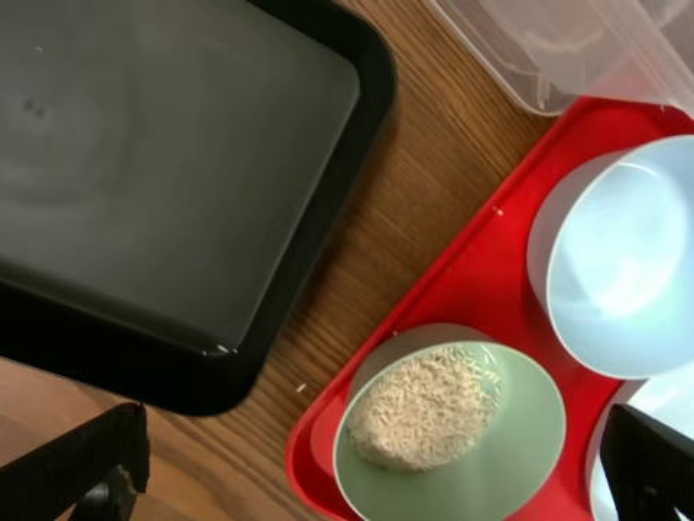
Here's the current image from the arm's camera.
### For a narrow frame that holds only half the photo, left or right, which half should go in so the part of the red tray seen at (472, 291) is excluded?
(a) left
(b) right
a

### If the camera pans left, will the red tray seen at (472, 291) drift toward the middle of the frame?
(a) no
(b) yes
a

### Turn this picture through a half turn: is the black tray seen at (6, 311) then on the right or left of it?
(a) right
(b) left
a

